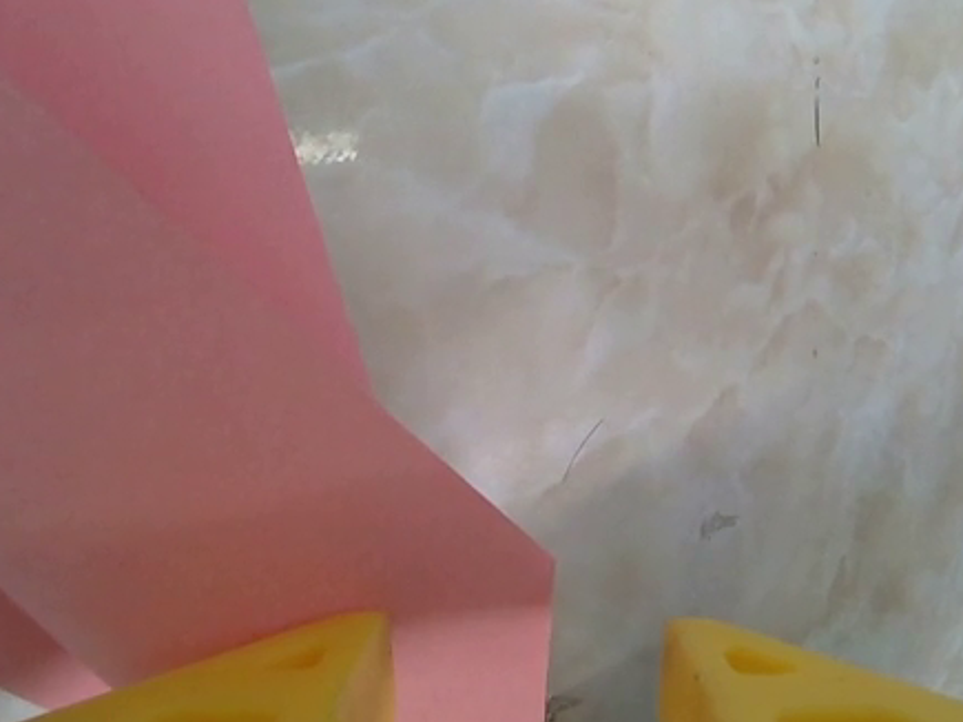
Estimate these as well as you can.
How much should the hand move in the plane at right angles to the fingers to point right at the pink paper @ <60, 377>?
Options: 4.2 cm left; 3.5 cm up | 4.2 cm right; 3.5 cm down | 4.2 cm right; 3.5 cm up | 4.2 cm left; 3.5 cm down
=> 4.2 cm left; 3.5 cm up
